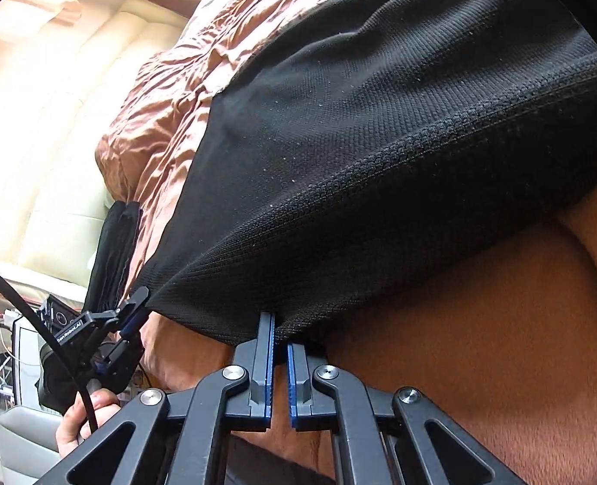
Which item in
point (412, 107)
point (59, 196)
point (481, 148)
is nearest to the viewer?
point (481, 148)

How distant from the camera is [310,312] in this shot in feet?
0.38

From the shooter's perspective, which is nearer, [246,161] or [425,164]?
[425,164]

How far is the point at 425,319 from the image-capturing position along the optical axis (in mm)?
117

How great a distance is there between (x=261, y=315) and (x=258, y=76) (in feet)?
0.83

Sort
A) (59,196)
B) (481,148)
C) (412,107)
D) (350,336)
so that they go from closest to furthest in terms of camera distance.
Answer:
1. (481,148)
2. (412,107)
3. (350,336)
4. (59,196)

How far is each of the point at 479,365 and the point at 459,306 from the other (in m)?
0.03

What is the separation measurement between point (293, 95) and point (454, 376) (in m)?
0.20

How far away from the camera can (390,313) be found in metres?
0.13

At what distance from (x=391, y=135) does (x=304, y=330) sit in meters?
0.09

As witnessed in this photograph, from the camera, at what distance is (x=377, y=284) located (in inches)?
4.13

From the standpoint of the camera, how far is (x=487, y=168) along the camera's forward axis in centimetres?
7.2

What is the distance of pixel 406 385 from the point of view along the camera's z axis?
109mm

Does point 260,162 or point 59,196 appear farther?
point 59,196

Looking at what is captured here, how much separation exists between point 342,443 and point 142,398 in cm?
5.8

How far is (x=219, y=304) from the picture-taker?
0.14 m

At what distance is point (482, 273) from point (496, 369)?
0.142 ft

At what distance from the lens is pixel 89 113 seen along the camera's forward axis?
792 mm

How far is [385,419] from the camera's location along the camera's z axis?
2.67 inches

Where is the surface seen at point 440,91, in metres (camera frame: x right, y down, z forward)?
(0.061, -0.065, 0.094)

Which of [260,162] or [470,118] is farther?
[260,162]

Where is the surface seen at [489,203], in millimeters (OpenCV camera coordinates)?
(66, -14, 79)

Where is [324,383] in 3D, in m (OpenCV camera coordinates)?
(0.009, 0.044, 0.079)
